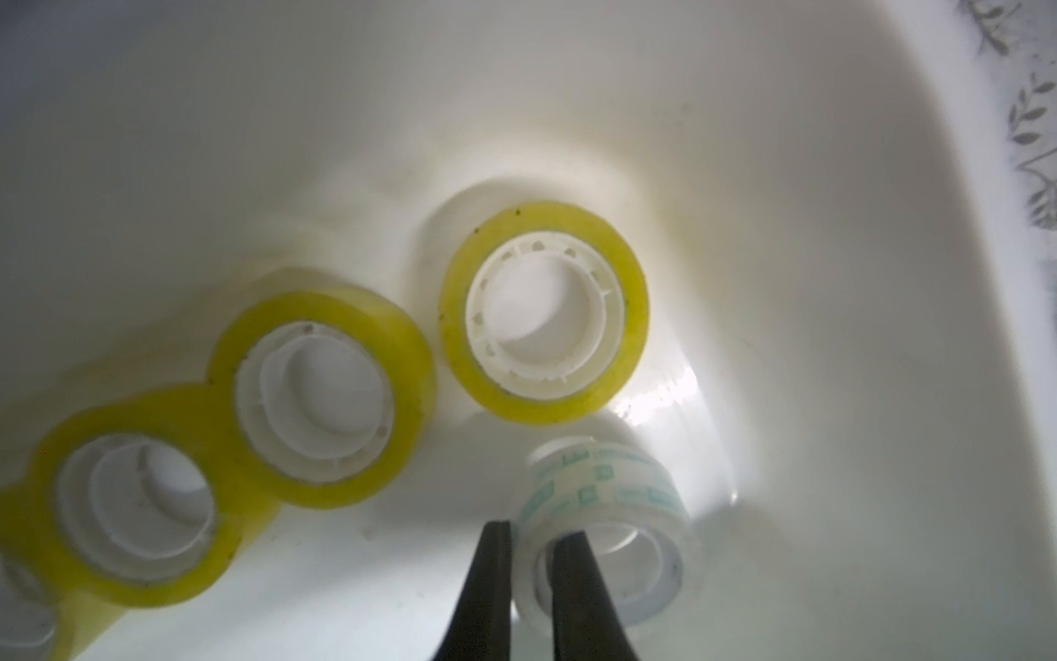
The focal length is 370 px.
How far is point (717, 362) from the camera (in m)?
0.105
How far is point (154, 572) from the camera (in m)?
0.092
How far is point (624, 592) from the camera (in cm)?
9.8
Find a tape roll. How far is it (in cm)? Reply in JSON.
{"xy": [321, 366], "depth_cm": 9.8}
